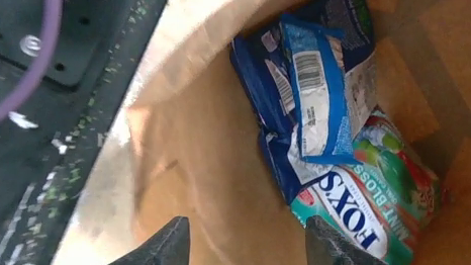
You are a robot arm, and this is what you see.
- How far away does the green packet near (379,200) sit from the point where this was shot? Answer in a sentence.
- Measured from the camera, the green packet near (379,200) is 35.2 centimeters away.
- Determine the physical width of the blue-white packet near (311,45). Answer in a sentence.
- The blue-white packet near (311,45) measures 4.2 centimeters across.
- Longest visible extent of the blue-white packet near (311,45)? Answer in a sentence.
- In real life, the blue-white packet near (311,45) is about 11.5 centimeters long.
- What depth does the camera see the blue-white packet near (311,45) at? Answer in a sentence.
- From the lens, the blue-white packet near (311,45) is about 32.1 centimeters away.
